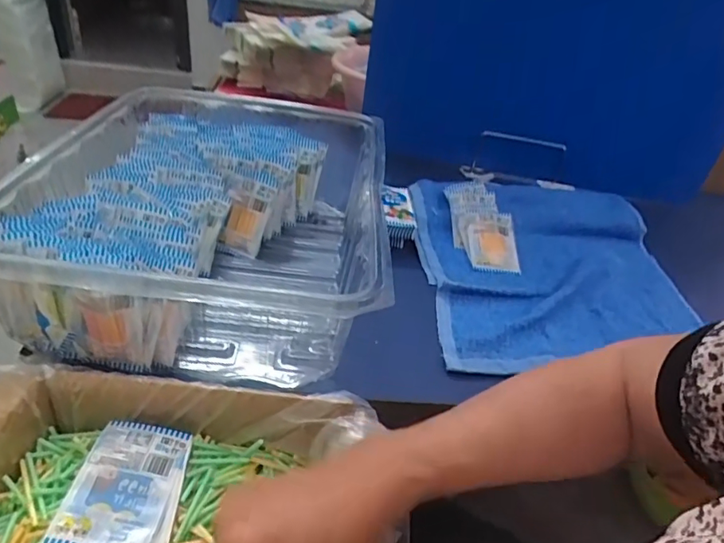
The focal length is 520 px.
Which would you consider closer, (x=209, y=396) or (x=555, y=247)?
(x=209, y=396)

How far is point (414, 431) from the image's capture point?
0.333 meters

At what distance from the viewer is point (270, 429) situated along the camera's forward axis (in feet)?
1.404

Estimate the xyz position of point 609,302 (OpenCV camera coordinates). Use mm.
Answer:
(304, 38, 647)

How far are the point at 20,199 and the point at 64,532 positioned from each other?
0.289m

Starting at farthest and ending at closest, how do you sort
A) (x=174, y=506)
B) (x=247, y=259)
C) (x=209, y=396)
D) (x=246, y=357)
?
1. (x=247, y=259)
2. (x=246, y=357)
3. (x=209, y=396)
4. (x=174, y=506)

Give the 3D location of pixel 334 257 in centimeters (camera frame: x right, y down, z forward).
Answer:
(-3.5, -1.8, 66.5)

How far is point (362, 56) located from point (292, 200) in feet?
2.052

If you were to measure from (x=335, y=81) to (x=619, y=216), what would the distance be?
766mm

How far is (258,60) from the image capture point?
121.4 cm

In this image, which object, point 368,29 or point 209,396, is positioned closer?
point 209,396

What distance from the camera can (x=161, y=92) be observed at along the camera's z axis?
2.381ft

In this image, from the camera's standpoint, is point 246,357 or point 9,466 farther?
point 246,357

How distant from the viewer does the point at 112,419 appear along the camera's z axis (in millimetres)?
422

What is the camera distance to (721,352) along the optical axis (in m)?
0.281

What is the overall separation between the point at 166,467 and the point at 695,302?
1.168 meters

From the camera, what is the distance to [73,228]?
0.473 metres

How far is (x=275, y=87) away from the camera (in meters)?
1.299

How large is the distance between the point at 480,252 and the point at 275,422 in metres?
0.394

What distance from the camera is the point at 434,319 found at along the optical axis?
58.8 centimetres

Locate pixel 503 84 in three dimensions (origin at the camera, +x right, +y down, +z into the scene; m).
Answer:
(0.192, -0.253, 0.710)

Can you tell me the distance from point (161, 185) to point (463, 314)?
1.240 ft

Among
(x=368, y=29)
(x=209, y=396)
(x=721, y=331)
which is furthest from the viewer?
(x=368, y=29)
